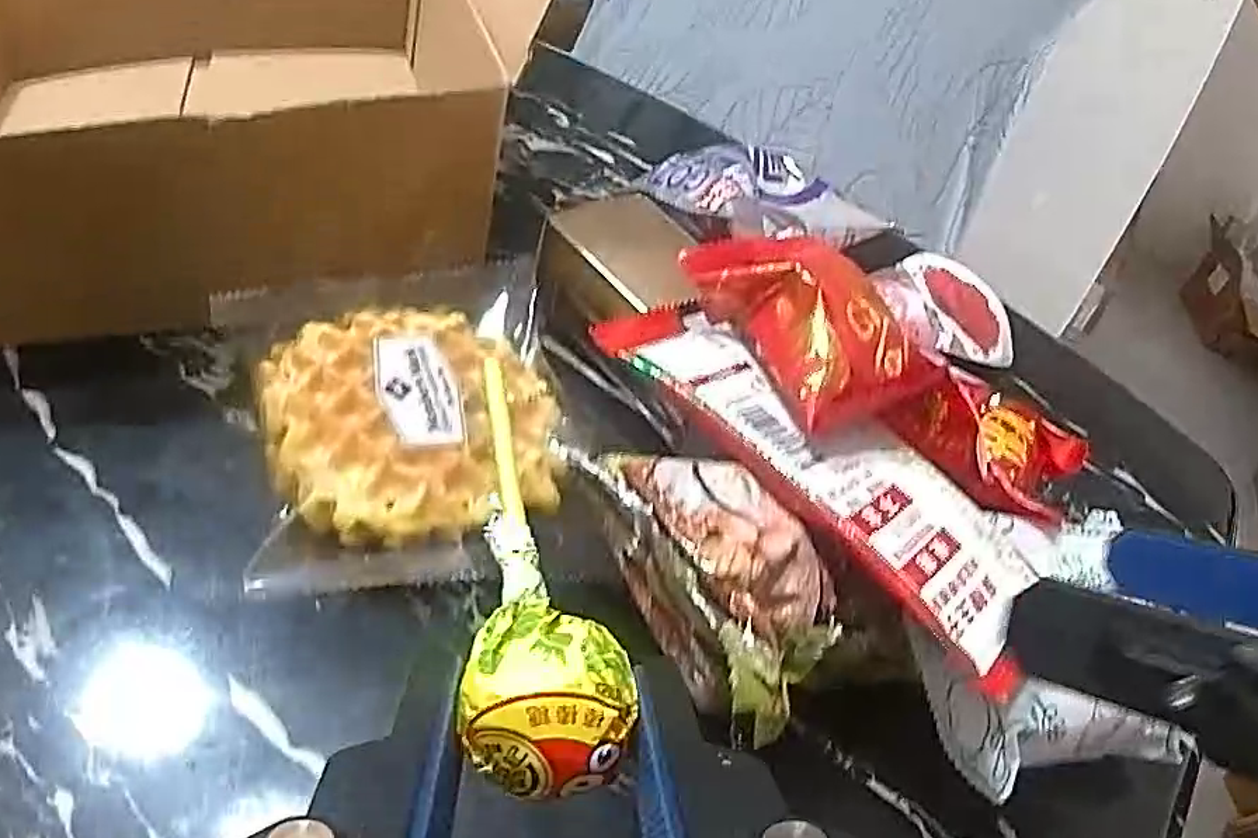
1. The lollipop is fixed. To meet it, should the round waffle go farther from the camera or closer to the camera? Reply with one of those two words.
closer
2. Going by the photo, to move the lollipop to where the round waffle is, would you go right or left?
left
3. Is the round waffle too wide to fit between the fingers when they open to 0.12 meters?
no
4. Measured from the lollipop, is the round waffle up or down in the camera frame?
up
